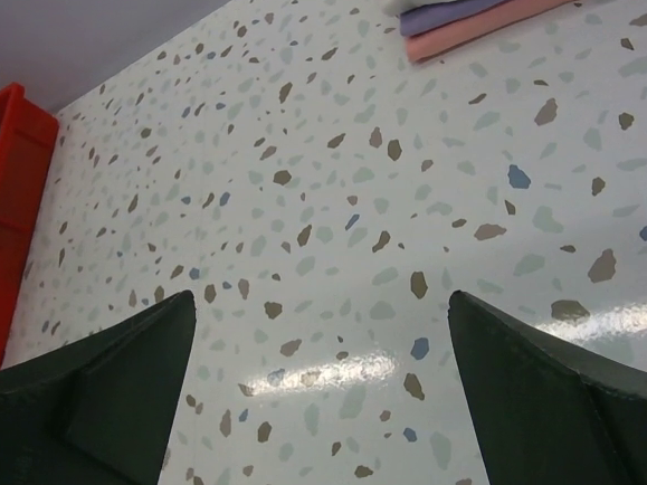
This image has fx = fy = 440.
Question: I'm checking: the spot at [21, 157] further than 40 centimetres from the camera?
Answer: Yes

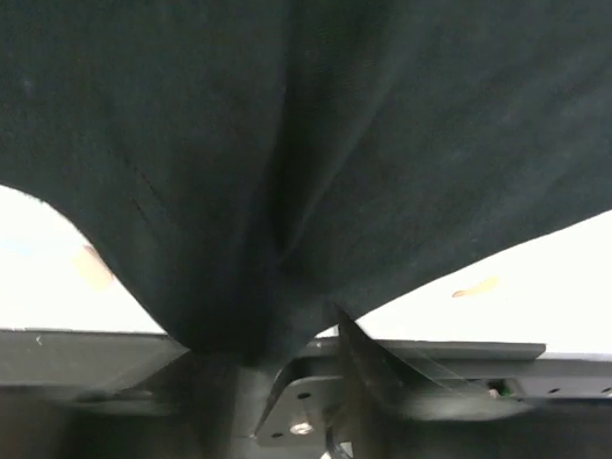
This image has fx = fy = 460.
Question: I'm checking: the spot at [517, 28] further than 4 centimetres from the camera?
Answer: Yes

